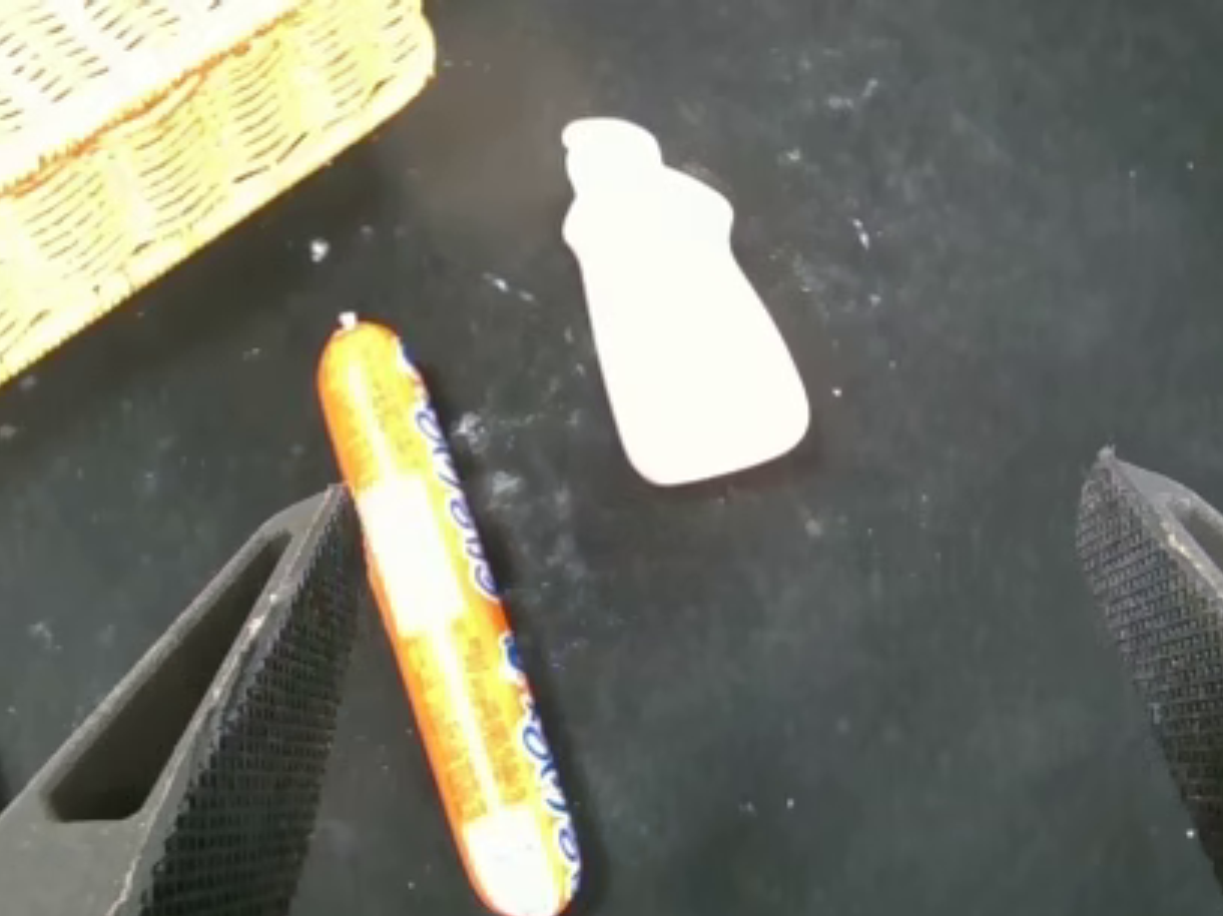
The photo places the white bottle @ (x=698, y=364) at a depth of 27.6cm.
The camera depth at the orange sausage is 24.7cm.
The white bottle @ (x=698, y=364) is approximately 4.7cm in width.
